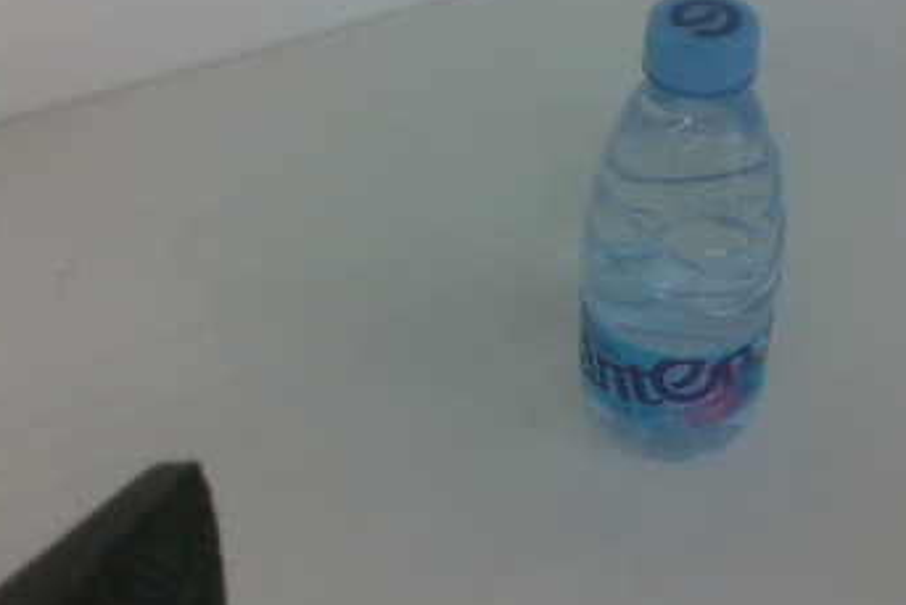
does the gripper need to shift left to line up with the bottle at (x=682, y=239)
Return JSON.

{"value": false}

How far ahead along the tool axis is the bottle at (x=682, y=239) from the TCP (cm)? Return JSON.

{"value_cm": 22.9}

